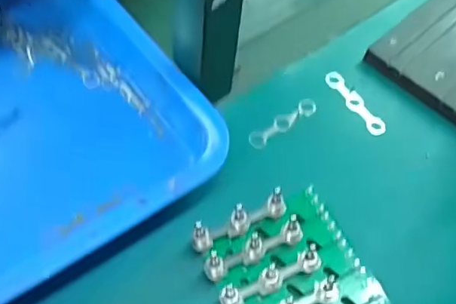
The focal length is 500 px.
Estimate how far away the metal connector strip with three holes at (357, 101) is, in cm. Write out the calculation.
Endpoints: (328, 73), (383, 134)
Real size ≈ 8.0 cm
Size in the image = sqrt((383 - 328)^2 + (134 - 73)^2) = 82 px
Distance from the camera = focal length * real size / size in the image = 500 * 8.0 / 82 = 48.8 cm
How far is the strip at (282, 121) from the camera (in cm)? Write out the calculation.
Endpoints: (250, 144), (314, 102)
Real size ≈ 7.2 cm
Size in the image = sqrt((314 - 250)^2 + (144 - 102)^2) = 77 px
Distance from the camera = focal length * real size / size in the image = 500 * 7.2 / 77 = 46.8 cm
